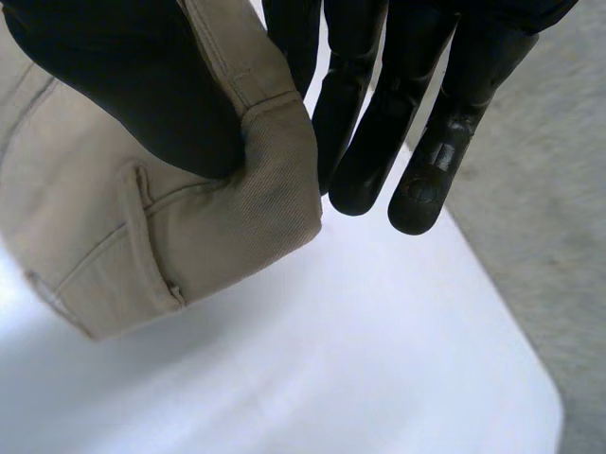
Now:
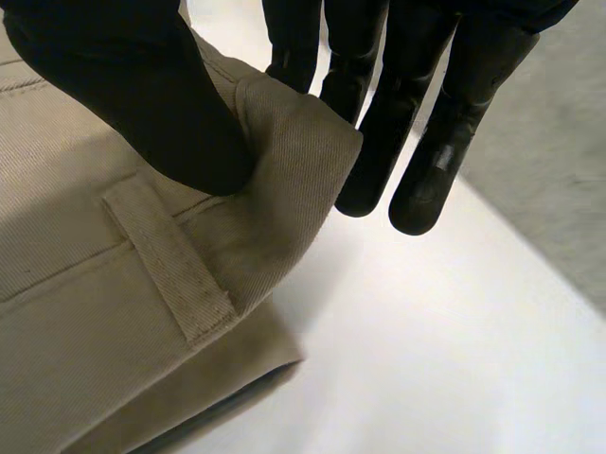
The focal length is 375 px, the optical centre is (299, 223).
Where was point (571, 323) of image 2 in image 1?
[513, 373]
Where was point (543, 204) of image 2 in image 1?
[521, 272]
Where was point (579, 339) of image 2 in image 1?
[513, 387]
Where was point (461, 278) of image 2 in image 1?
[425, 318]
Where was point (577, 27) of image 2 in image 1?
[578, 140]
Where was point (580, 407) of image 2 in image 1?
[487, 434]
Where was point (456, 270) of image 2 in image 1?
[423, 311]
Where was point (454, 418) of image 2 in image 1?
[381, 411]
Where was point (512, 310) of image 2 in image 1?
[460, 352]
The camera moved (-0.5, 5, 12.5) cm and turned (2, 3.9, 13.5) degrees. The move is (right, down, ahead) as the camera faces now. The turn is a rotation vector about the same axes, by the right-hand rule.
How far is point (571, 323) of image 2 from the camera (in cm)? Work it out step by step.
In image 1: (513, 373)
Lens distortion: small
Corrected for the turn = (513, 373) rotated by (-2, -3.9, -13.5) degrees = (512, 332)
Parallax in x = 512 − 571 = -59 px
Pixels from centre = 512 − 299 = 213 px
Depth = (focal length × move right − pixels from centre × move ahead) ÷ parallax = (375 × (-0.5) − 213 × 12.5) ÷ (-59) = (-187.5 − 2662.5) ÷ (-59) = -2850 ÷ (-59) = 48.3 cm
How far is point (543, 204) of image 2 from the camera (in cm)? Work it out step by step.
In image 1: (521, 272)
Lens distortion: small
Corrected for the turn = (521, 272) rotated by (-2, -3.9, -13.5) degrees = (495, 235)
Parallax in x = 495 − 543 = -48 px
Pixels from centre = 495 − 299 = 196 px
Depth = (focal length × move right − pixels from centre × move ahead) ÷ parallax = (375 × (-0.5) − 196 × 12.5) ÷ (-48) = (-187.5 − 2450) ÷ (-48) = -2637.5 ÷ (-48) = 54.9 cm
